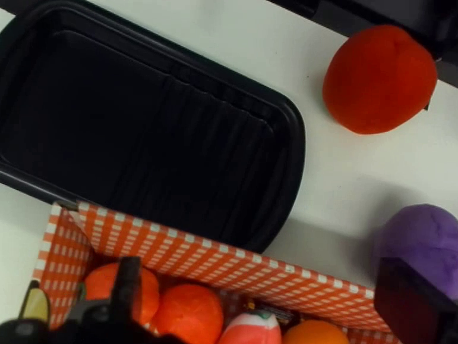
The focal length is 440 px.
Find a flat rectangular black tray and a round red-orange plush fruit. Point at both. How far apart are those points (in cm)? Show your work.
Flat rectangular black tray: pixel (87, 118), depth ~ 34.8 cm
Round red-orange plush fruit: pixel (190, 315), depth ~ 30.0 cm
Offset in the image plane ~ 16.6 cm
Depth offset = 34.8 - 30.0 = 4.8 cm
Total distance = sqrt(offset in the image plane**2 + depth offset**2) = sqrt(16.6**2 + 4.8**2) = 17.3 cm
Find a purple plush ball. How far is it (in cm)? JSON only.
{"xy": [429, 241], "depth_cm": 31.5}
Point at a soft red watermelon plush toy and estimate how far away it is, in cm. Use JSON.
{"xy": [250, 340], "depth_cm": 29.5}
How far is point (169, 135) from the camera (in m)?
0.35
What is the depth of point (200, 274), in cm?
31.4
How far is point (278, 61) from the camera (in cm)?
37.8
